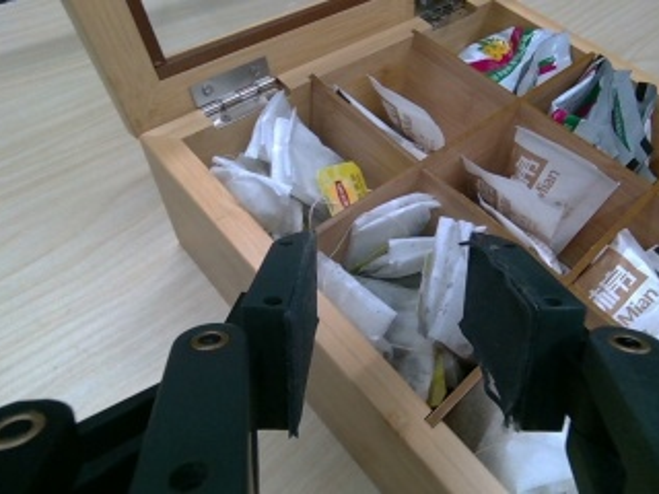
Input: Given the surface at (408, 165) and the surface at (559, 328), return the one closer to the camera.
[1] the surface at (408, 165)
[2] the surface at (559, 328)
Output: 2
Input: How far is the surface at (120, 157) from me, looking through this camera?
[1] 108.8 cm
[2] 27.7 cm
[3] 54.9 cm
Output: 2
Input: Say the depth of the surface at (62, 387).
[1] 19.9 cm
[2] 34.3 cm
Output: 1
Input: Estimate the distance that separates the surface at (62, 387) and the surface at (590, 124).
[1] 9.4 cm
[2] 18.6 cm
[3] 26.1 cm
[4] 13.2 cm
Output: 3
Input: What is the distance between the camera and the surface at (590, 124)?
[1] 9.1 cm
[2] 19.5 cm
Output: 2
